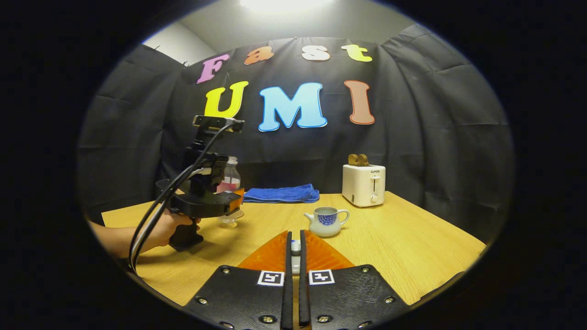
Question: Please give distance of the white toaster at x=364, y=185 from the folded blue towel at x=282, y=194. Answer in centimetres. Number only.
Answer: 34.6

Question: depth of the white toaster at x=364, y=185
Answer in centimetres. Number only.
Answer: 45.8

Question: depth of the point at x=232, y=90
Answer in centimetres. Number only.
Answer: 71.0

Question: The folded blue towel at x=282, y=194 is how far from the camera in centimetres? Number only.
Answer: 63.4

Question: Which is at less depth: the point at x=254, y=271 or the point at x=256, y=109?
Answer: point at x=254, y=271

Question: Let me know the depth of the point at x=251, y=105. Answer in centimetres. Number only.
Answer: 71.4

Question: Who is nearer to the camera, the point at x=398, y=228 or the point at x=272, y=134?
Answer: point at x=398, y=228

